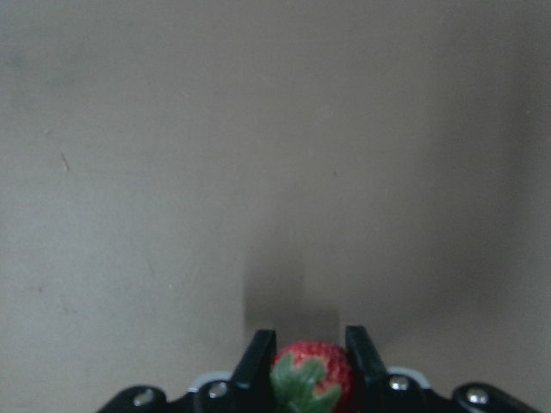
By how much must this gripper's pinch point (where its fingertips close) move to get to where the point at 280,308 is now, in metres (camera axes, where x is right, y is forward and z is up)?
(-0.011, -0.004, 0.018)

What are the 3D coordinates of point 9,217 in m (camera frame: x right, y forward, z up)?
(-0.100, 0.149, -0.004)

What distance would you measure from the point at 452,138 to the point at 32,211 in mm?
160

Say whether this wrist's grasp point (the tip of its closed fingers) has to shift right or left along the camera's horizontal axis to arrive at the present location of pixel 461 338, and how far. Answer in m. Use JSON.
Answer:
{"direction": "right", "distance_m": 0.062}

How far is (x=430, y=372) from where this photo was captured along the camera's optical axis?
0.161m

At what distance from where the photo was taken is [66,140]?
147mm

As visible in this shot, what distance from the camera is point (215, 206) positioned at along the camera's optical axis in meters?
0.151

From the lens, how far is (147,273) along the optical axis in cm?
15.3

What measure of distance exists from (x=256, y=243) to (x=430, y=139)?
0.251 feet

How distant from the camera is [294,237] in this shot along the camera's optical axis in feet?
0.502

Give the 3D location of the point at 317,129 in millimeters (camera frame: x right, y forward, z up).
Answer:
(15, 149, 29)

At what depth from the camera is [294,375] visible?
12.7 cm

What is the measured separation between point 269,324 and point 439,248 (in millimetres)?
73

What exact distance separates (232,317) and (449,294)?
8.6 cm

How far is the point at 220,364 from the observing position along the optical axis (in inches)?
6.22

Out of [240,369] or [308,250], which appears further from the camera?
[308,250]

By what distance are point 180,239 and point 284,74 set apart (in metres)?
0.073

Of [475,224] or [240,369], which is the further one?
[475,224]

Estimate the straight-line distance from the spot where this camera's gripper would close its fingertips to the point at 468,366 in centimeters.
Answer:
6.6

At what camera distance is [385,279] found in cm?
15.6

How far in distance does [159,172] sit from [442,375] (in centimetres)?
13.7

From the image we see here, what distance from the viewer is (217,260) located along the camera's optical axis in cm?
15.3

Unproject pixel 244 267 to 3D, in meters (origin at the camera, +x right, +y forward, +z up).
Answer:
(-0.012, 0.154, -0.023)

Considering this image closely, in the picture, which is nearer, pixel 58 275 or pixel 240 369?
pixel 240 369
